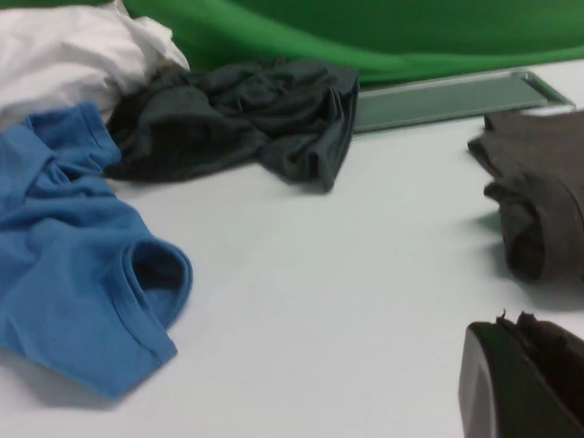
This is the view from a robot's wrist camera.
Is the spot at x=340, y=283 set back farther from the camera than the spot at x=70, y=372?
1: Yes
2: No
1
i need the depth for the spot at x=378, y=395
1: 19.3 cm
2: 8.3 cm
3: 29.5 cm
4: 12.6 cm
3
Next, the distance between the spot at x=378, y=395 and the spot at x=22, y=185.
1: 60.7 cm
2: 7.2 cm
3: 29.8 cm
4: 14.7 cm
3
